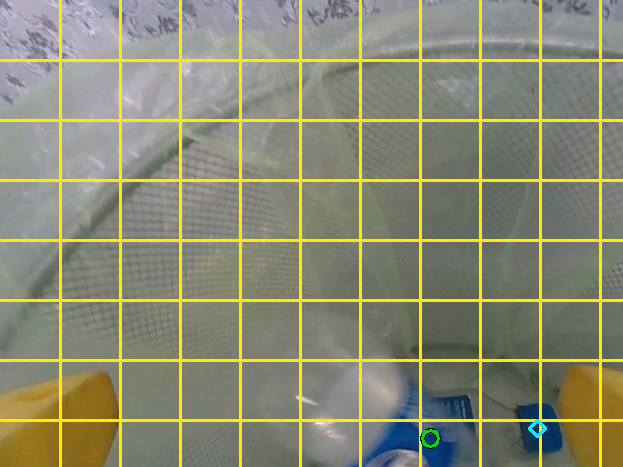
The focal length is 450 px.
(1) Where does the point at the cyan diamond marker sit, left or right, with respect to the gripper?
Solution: Right, that's it.
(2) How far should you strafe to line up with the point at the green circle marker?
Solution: About 0.041 m right.
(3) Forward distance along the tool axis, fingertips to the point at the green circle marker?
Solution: The point at the green circle marker is 0.066 m ahead.
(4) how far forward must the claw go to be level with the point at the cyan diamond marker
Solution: Approx. 0.153 m.
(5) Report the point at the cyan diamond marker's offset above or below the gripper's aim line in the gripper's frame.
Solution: It's 0.196 m down.
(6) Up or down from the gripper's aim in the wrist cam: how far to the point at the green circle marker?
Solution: You need 0.097 m down.
